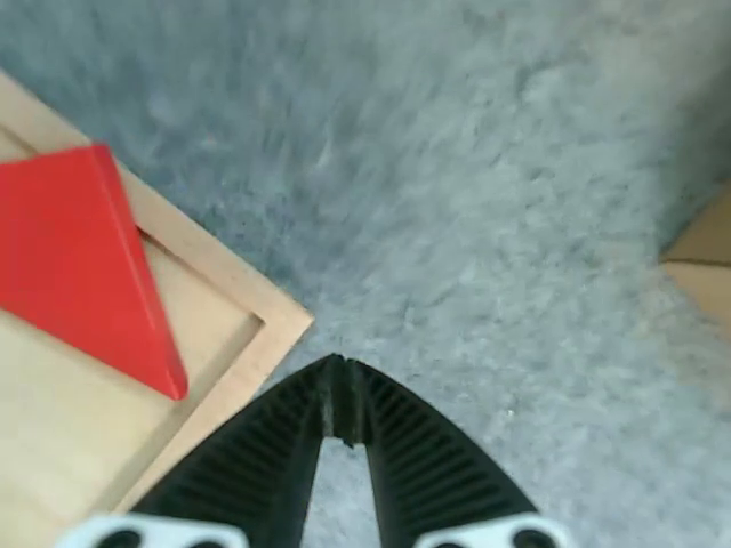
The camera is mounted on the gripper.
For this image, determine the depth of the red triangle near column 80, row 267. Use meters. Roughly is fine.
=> Roughly 0.13 meters.
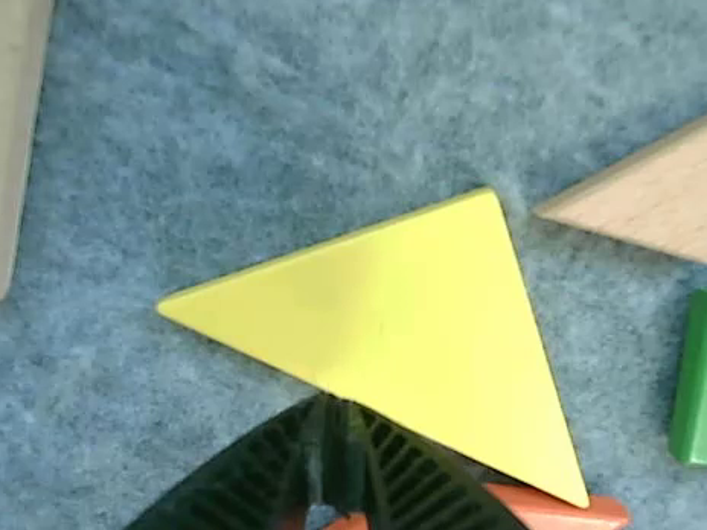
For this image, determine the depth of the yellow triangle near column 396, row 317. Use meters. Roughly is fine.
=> Roughly 0.13 meters.
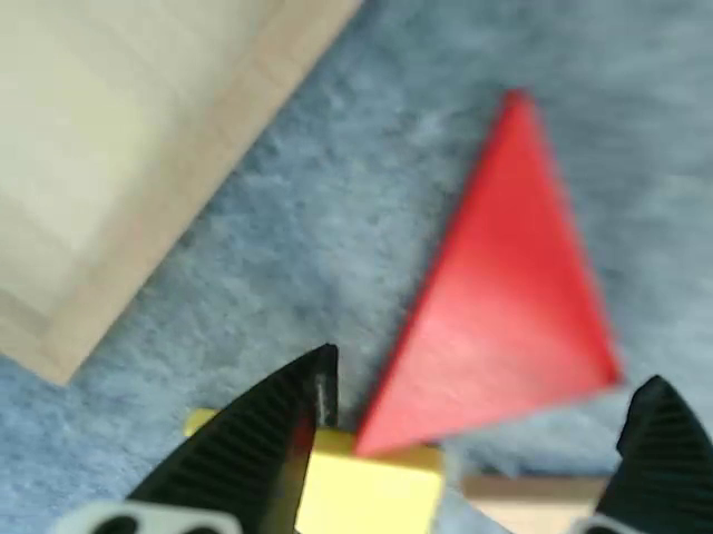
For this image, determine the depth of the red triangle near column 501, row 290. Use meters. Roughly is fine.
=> Roughly 0.10 meters.
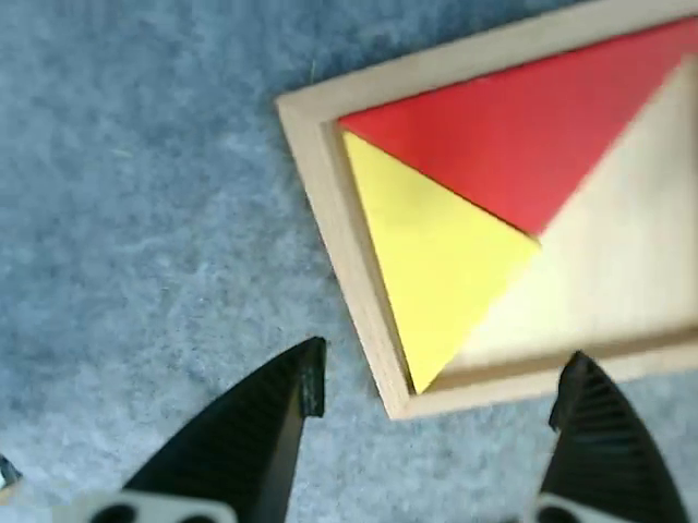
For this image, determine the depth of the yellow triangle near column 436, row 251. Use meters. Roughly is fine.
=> Roughly 0.15 meters.
